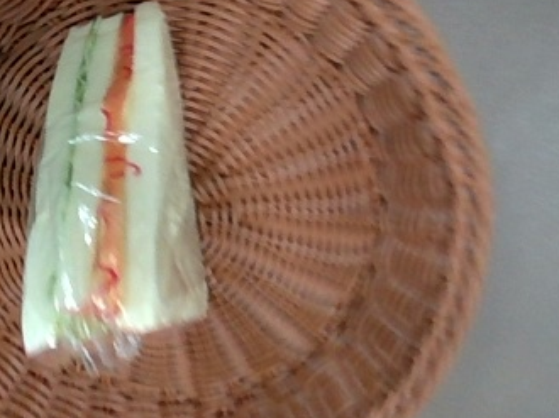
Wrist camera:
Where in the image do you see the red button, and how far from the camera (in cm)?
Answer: This photo doesn't show any red button.
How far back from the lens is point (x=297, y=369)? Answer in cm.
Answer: ~34.6 centimetres.
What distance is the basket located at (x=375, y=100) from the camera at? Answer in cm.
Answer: ~30.3 centimetres.
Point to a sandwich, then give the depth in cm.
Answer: (x=110, y=188), 23.5 centimetres
